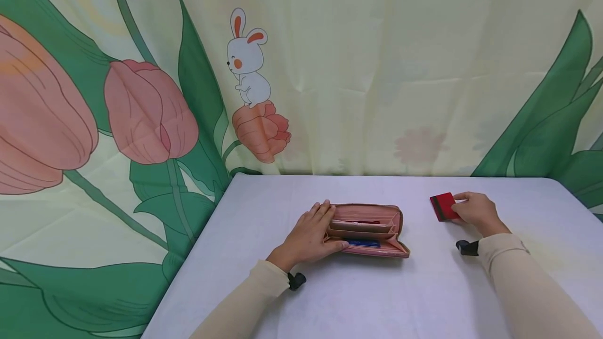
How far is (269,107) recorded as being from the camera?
2.187ft

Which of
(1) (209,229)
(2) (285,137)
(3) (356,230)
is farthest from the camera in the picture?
(2) (285,137)

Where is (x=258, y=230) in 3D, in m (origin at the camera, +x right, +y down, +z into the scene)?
(-0.117, 0.195, 0.634)

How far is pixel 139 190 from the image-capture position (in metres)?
0.506

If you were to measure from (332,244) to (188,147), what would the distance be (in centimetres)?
48.7

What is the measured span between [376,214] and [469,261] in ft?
0.709

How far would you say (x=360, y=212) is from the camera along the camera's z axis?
21.54 inches

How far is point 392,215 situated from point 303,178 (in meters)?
0.351

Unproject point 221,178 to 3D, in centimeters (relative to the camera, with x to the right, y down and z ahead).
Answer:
(-26.6, 3.4, 75.9)

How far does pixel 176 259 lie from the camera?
22.48 inches

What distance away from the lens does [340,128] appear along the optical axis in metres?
0.662

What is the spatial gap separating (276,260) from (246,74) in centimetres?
51.6

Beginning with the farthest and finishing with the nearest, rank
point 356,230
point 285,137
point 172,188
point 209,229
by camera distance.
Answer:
point 285,137 → point 209,229 → point 172,188 → point 356,230

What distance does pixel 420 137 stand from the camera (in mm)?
643

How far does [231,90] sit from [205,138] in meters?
0.190

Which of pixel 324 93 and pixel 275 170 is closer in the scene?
pixel 324 93

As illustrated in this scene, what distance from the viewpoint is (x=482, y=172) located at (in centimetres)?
68.4

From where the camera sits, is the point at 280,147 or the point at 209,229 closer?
the point at 209,229

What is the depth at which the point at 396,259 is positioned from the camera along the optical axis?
51.3cm

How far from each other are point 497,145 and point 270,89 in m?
0.658

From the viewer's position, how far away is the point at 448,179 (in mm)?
683

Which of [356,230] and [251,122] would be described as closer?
[356,230]

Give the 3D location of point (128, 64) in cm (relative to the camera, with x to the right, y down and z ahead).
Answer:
(-37.3, -25.6, 48.2)
